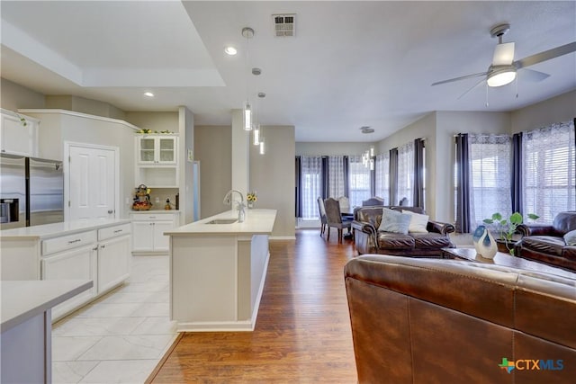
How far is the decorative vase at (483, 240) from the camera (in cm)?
265.8
